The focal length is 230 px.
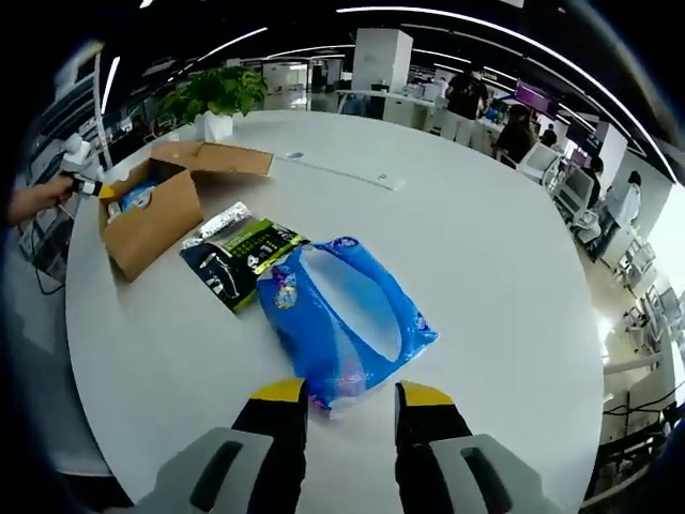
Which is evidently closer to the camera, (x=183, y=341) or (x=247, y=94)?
(x=183, y=341)

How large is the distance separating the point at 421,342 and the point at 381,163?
0.428m

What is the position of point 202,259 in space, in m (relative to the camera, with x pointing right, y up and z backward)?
(-0.178, 0.020, -0.230)

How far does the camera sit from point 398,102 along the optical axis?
2.302 metres

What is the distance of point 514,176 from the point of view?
58.8cm

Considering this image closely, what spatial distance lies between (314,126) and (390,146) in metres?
0.320

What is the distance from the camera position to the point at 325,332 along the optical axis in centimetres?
13.8

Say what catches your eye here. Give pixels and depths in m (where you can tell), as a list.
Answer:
- soft blue plastic pack (348,321): 0.141 m
- shoe box (150,220)

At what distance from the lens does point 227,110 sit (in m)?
0.501

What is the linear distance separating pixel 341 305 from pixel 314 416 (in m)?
0.088

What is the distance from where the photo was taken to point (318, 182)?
370mm

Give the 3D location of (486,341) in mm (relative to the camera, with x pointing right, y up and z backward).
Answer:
(136, -65, -193)

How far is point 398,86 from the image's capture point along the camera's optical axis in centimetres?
361.5

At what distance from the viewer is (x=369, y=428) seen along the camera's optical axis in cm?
14.1

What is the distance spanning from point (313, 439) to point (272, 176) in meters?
0.418

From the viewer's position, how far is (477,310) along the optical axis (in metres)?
0.218

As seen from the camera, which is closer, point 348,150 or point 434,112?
point 348,150
